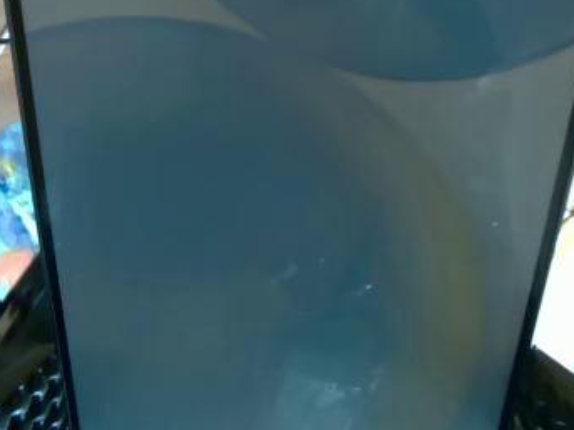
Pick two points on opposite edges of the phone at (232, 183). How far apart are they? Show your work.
Physical span: about 7.7 cm
Opposite edges: (32, 183), (568, 183)
Span in pixels = 568 - 32 = 536 px
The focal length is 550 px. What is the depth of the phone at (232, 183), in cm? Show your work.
Distance = focal length * physical span / span in pixels = 550 * 7.7 / 536 = 7.9 cm
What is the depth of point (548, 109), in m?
0.073
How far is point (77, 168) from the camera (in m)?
0.078
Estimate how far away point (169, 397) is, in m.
0.092
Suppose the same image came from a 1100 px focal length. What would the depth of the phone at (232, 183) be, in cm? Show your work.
Distance = focal length * physical span / span in pixels = 1100 * 7.7 / 536 = 15.8 cm
